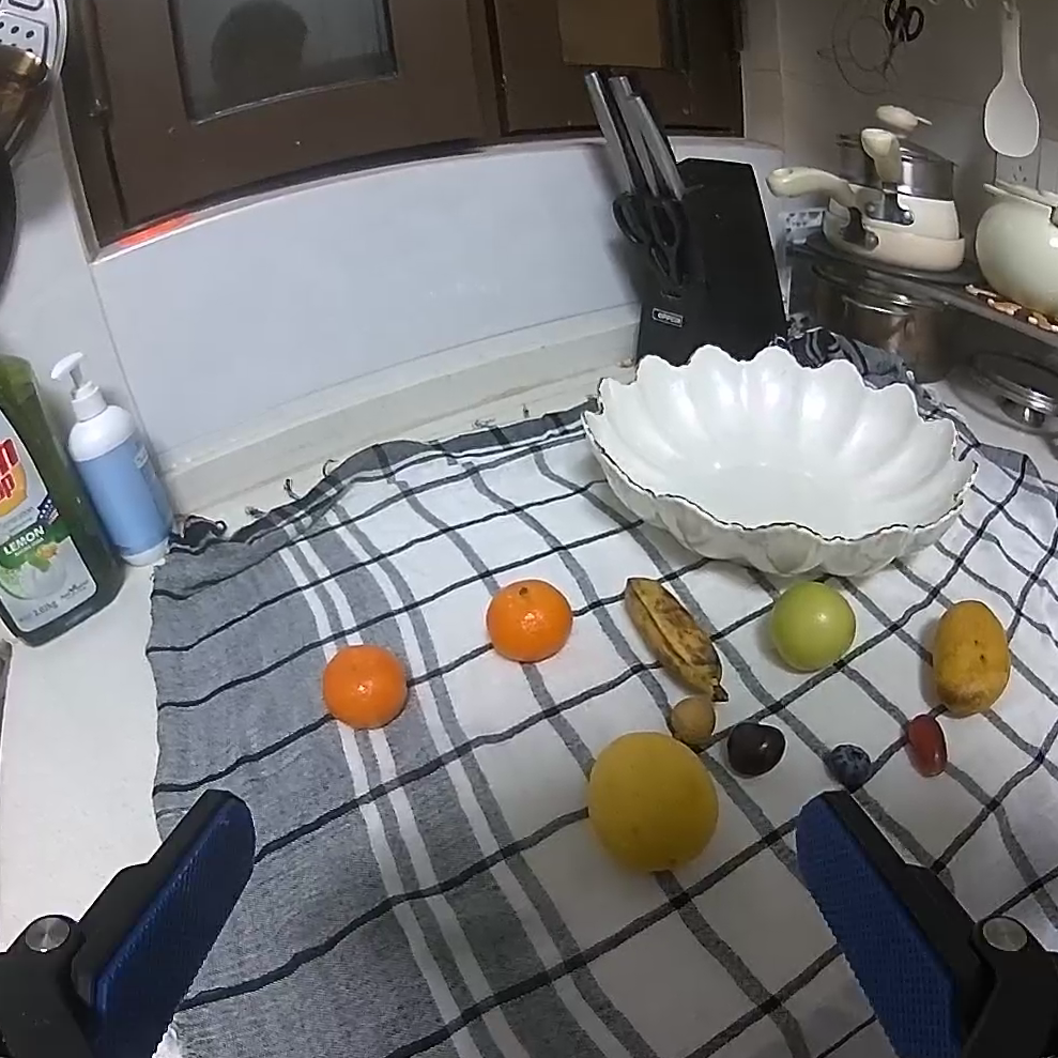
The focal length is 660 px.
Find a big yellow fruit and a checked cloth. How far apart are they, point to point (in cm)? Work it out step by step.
Big yellow fruit: pixel (648, 791), depth ≈ 25.3 cm
Checked cloth: pixel (464, 1042), depth ≈ 22.0 cm
Gap in the image plane ≈ 12.4 cm
Depth gap = 25.3 − 22.0 = 3.3 cm
Distance = √(gap in the image plane² + depth gap²) = √(12.4² + 3.3²) = 12.8 cm
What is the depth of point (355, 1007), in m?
0.232
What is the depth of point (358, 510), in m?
0.513
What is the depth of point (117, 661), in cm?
41.0
